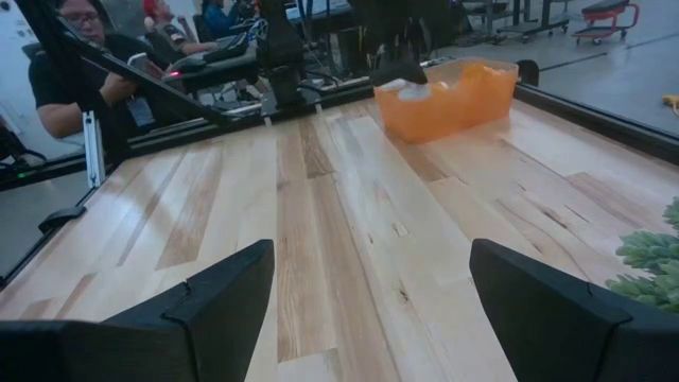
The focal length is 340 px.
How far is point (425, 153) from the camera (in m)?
0.464
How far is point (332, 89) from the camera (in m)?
0.752
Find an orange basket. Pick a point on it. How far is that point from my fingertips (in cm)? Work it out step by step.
Where the fingertips would meet: at (374, 250), depth ≈ 10.9 cm
Orange basket: at (468, 100), depth ≈ 48.2 cm
Ahead = object depth − fingertip depth = 48.2 − 10.9 = 37.3 cm
Right of the fingertips ≈ 17.0 cm
Down from the fingertips ≈ -14.9 cm
Total distance = √(ahead² + right² + down²) = √(37.3² + 17.0² + (-14.9)²) = 43.6 cm
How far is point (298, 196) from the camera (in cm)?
43.2
